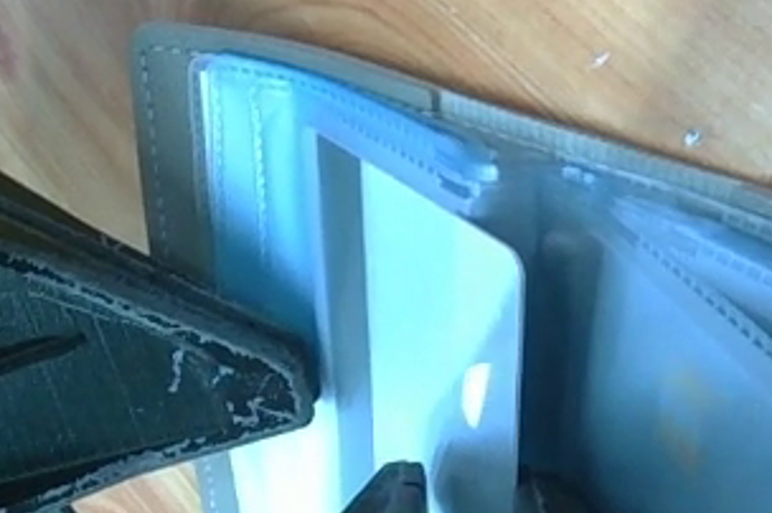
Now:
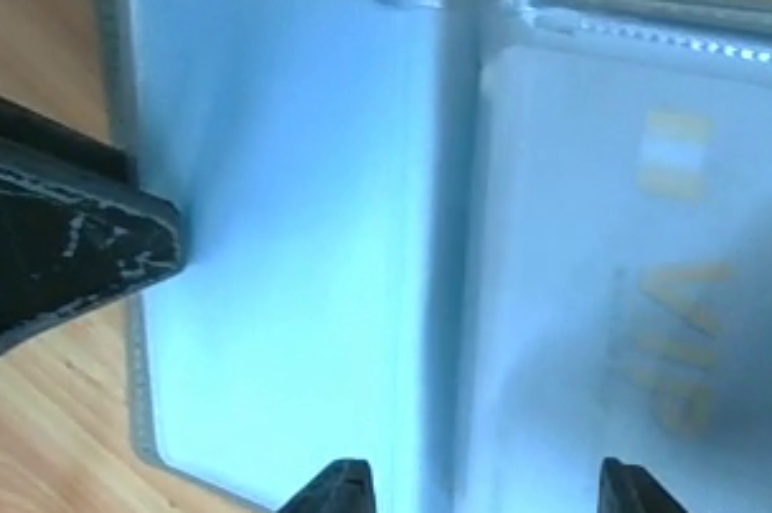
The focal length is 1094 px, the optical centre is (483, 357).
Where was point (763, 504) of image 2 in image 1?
out of view
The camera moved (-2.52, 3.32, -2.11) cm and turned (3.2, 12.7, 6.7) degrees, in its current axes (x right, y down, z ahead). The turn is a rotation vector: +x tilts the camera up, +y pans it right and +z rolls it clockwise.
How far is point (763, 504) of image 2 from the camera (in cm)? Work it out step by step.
In image 1: out of view, so can't triangulate
Estimated depth ≈ 15.3 cm
